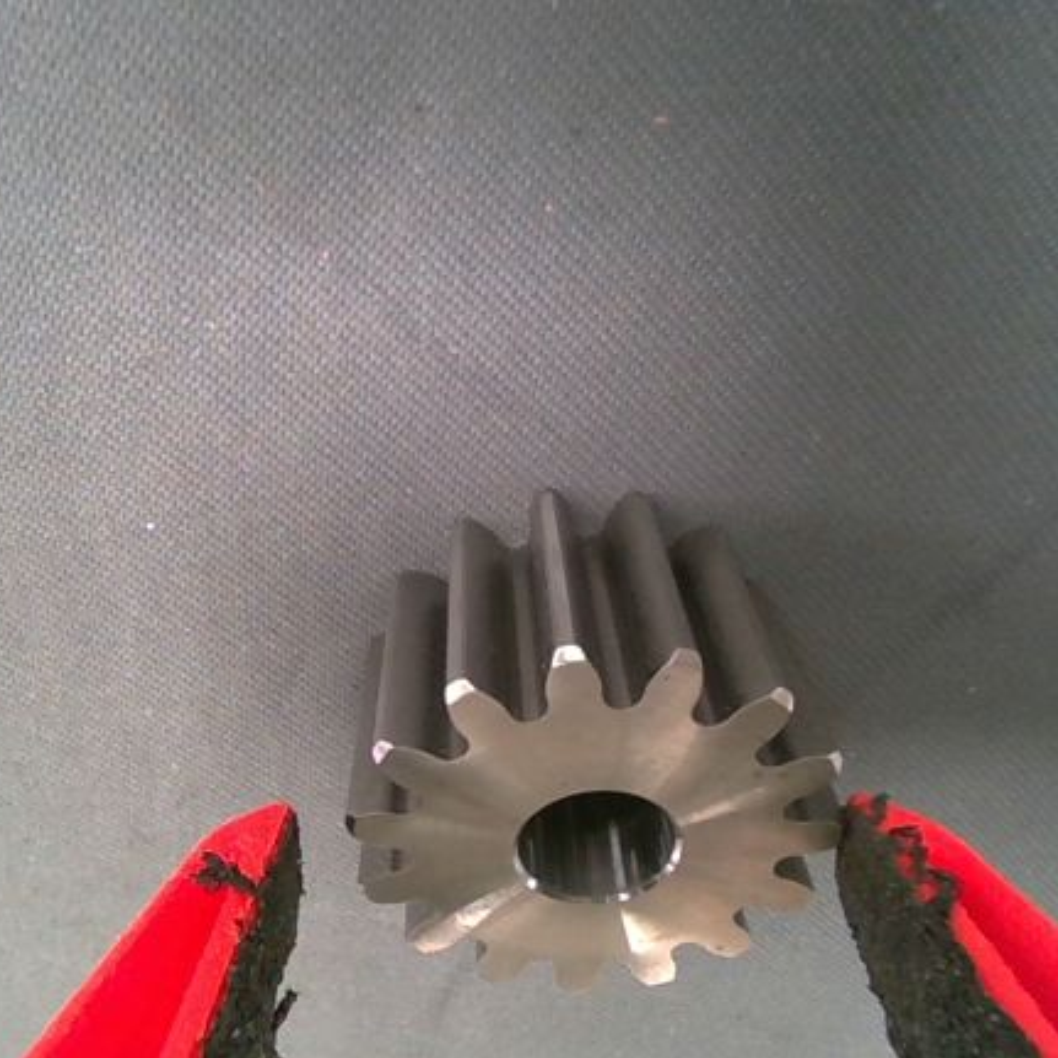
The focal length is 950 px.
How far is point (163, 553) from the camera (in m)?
0.103
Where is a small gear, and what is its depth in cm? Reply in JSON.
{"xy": [519, 742], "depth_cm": 8.0}
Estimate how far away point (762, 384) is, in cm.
9.2
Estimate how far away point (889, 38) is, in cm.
7.5
